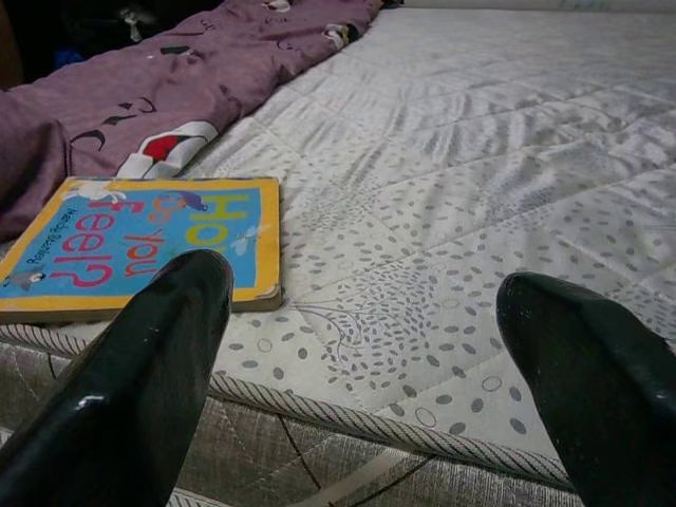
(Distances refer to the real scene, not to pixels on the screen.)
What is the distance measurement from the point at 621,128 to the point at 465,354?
16.85 inches

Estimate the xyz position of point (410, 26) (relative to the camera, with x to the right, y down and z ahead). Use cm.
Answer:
(17.1, -56.1, 105.5)

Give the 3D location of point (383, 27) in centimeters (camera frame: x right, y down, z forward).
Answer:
(10.5, -55.6, 105.1)

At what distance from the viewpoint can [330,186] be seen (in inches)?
16.31

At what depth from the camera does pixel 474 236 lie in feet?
1.110

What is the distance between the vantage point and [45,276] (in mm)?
289

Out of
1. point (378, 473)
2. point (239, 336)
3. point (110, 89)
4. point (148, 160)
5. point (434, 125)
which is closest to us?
point (378, 473)

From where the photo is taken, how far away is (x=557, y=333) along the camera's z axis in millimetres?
78

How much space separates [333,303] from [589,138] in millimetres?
389

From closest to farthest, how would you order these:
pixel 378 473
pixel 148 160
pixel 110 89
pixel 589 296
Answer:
pixel 589 296, pixel 378 473, pixel 148 160, pixel 110 89

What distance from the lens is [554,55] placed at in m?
0.800

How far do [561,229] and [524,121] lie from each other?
24.7cm

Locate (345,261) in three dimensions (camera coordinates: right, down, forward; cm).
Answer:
(0.4, 0.6, 31.9)

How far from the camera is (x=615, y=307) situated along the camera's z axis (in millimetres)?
73

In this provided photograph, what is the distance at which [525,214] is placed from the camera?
360 millimetres

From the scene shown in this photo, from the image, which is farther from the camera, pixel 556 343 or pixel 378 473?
pixel 378 473

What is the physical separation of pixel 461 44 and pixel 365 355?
83.5cm

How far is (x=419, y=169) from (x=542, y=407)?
371mm

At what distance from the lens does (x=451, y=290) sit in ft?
0.945

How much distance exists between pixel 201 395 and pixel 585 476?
0.230 ft

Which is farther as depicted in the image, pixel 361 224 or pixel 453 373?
pixel 361 224

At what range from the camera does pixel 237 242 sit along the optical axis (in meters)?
0.331

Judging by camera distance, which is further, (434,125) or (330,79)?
(330,79)
